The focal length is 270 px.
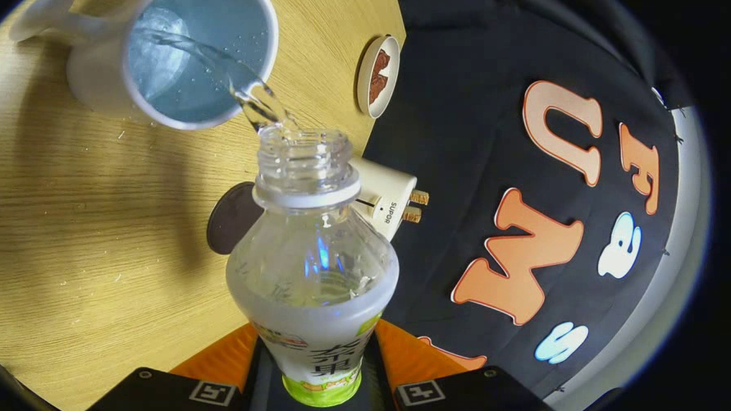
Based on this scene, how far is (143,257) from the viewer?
177 millimetres

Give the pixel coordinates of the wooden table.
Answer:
(59,230)

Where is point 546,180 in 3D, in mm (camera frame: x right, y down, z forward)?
(492, -77, 599)

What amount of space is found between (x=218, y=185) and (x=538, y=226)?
710mm

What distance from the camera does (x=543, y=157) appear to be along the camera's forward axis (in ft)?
1.975

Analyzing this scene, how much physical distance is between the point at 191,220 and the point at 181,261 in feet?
0.186

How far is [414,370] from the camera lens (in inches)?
3.41

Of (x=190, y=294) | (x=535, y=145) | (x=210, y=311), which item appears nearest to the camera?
(x=190, y=294)

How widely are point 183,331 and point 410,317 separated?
1.863ft

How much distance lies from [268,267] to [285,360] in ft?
0.201

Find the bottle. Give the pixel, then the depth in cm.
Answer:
[313,262], 7.9 cm

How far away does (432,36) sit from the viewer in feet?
2.213

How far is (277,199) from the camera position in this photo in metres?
0.074

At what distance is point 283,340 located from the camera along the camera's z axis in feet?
0.269

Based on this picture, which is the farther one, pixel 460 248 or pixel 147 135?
pixel 460 248

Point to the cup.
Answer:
[190,53]

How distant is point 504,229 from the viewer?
62.2cm

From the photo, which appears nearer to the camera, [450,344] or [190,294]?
[190,294]

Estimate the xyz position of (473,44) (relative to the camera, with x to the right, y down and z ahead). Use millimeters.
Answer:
(366, -565, 645)

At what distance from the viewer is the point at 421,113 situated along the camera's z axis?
682mm
